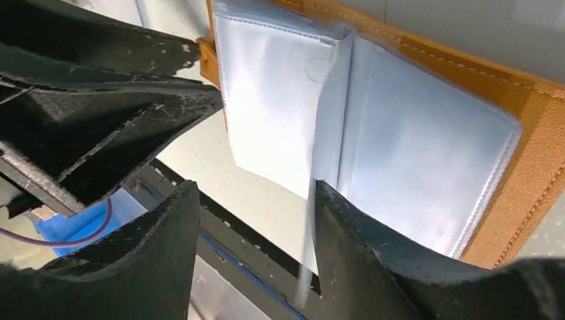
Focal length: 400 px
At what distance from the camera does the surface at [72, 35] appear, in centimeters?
17.7 cm.
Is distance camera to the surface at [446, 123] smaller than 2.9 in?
No.
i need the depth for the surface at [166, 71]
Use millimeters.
211 mm.
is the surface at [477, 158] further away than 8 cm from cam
Yes.
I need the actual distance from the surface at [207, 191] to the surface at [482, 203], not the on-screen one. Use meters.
0.245 m.
